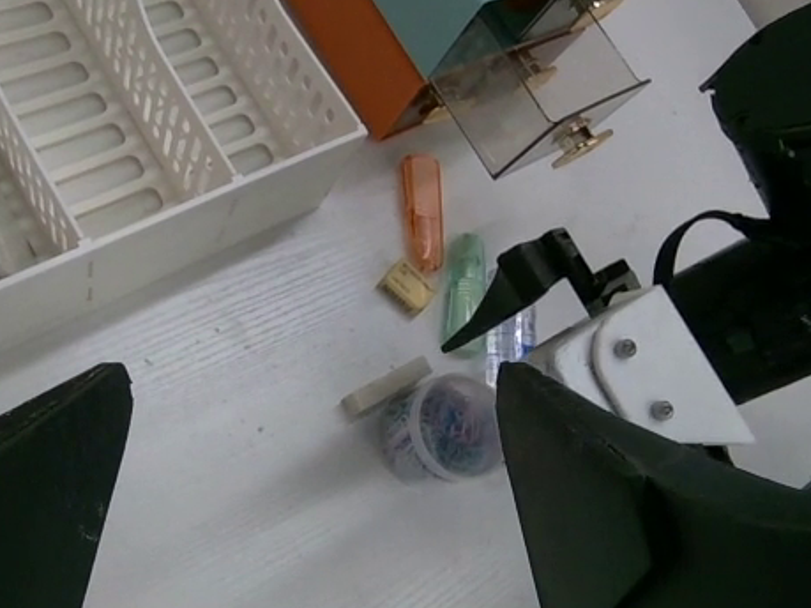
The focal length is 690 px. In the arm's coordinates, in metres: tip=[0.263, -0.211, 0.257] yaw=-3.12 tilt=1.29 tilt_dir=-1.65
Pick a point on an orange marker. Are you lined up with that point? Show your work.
Orange marker: pixel (419, 168)
Spot straight below the gripper: (175, 500)
Gap right in the image ≈ 0.146 m
Gap up in the image ≈ 0.222 m
Image right, in the arm's axes = (cos(yaw), sin(yaw)) = (cos(-3.12), sin(-3.12)) = (-1.000, -0.022)
Image up, in the arm's axes = (-sin(yaw), cos(yaw)) = (0.022, -1.000)
Move = gap right × image right + gap up × image up = 0.146 × (-1.000, -0.022) + 0.222 × (0.022, -1.000) = (-0.141, -0.225) m
New position = tip + move = (0.263, -0.211) + (-0.141, -0.225) = (0.122, -0.436) m
Distance to move = √((-0.141)² + (-0.225)²) = 0.266 m
Lined up (within 0.02 m)? 0.266 ≥ 0.02, so no
